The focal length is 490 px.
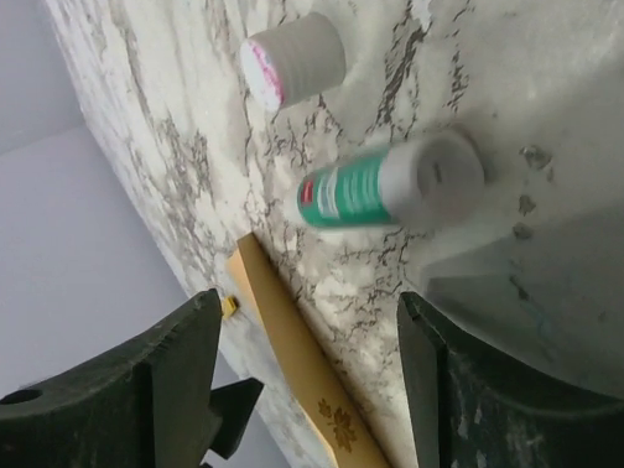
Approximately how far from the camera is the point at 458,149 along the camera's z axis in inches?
4.08

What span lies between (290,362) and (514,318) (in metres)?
0.161

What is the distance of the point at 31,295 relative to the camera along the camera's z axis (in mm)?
776

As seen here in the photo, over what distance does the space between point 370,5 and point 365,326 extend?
13.2 cm

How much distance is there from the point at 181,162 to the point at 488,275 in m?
0.274

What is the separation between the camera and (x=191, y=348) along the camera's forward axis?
0.383 ft

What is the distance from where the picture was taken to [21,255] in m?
0.788

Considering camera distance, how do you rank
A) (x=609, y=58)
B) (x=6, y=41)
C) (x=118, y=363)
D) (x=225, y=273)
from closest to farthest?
(x=609, y=58) → (x=118, y=363) → (x=225, y=273) → (x=6, y=41)

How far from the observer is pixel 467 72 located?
0.311 ft

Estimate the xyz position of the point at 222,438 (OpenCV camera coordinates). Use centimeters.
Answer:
(-7.6, 17.5, 41.3)

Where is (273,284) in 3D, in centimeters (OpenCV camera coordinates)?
(-2.2, 2.8, 27.5)

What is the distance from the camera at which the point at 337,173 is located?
0.416ft

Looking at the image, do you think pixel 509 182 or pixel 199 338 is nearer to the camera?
pixel 509 182

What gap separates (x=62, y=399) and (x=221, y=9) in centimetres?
14.7

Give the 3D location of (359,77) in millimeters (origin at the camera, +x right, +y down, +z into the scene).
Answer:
(12, -40, 126)

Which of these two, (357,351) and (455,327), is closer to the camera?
(455,327)

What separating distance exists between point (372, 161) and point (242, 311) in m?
0.341

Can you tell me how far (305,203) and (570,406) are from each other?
95 millimetres

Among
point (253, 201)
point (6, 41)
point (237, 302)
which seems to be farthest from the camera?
point (6, 41)

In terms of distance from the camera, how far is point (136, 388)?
0.085m

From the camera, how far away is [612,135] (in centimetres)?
7.6

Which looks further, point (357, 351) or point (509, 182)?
point (357, 351)

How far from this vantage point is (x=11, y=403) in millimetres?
72
